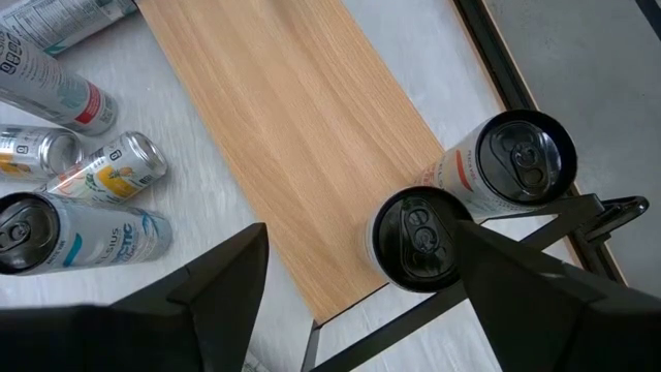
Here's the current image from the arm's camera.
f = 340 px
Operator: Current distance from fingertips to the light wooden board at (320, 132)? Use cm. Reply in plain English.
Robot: Measured from the fingertips, the light wooden board at (320, 132) is 24.6 cm away.
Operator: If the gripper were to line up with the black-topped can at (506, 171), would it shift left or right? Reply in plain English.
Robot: Relative to my fingers, the black-topped can at (506, 171) is on my right.
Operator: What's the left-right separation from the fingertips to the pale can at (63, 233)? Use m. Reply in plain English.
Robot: To line the gripper up with the pale can at (63, 233), it needs to move 0.187 m to the left.
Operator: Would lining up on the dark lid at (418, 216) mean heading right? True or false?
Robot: true
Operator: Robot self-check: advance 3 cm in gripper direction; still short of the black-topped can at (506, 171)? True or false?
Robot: true
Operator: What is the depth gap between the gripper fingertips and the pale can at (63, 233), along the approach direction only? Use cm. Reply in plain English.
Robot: Along the gripper's pointing direction, the pale can at (63, 233) lies ahead of the fingertips by 10.0 cm.
